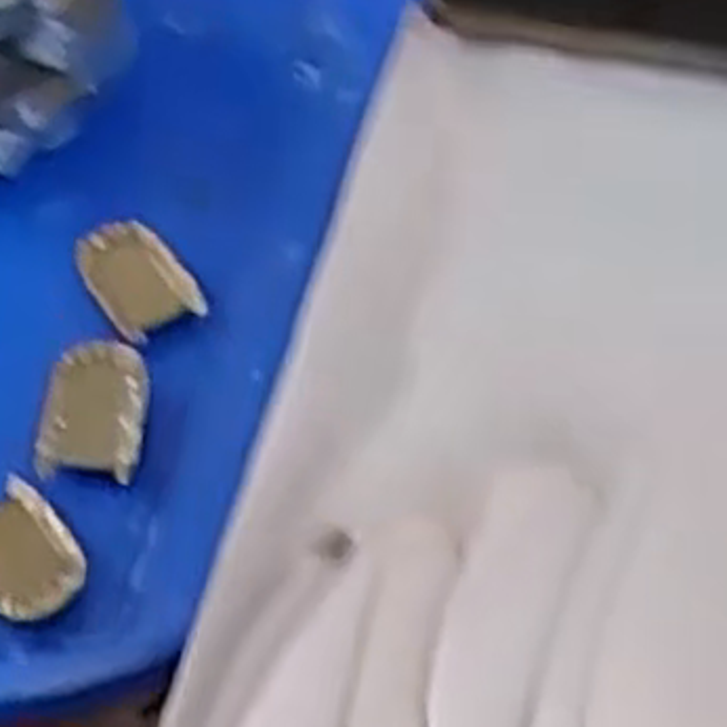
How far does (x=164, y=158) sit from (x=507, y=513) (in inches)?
19.52

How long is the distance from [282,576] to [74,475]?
0.345 metres

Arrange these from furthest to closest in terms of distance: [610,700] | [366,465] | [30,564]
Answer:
[30,564] → [366,465] → [610,700]

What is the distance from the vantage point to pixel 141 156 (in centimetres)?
77.3

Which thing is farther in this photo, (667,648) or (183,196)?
(183,196)

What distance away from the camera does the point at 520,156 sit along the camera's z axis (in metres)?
0.433

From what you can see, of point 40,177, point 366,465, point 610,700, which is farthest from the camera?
point 40,177

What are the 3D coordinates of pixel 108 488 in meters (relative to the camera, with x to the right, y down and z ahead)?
(-0.107, 0.052, 0.655)

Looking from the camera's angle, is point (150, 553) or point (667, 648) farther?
point (150, 553)

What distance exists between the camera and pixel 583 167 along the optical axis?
42.6 cm

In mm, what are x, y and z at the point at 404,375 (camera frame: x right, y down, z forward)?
(10, 2, 377)

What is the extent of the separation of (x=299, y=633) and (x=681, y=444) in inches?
3.26

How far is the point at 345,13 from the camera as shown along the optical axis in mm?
829

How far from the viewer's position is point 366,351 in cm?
38.8

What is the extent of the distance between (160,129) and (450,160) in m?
0.381

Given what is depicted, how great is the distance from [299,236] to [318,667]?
17.94 inches

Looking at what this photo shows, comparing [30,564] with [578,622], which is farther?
[30,564]

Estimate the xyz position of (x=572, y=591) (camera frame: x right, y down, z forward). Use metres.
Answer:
(0.037, 0.040, 0.287)

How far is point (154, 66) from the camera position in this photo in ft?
2.691

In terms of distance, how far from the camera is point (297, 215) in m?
0.743

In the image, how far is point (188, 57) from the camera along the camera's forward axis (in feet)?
2.699

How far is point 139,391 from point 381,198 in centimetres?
27.4

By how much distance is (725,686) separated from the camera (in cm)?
26.3
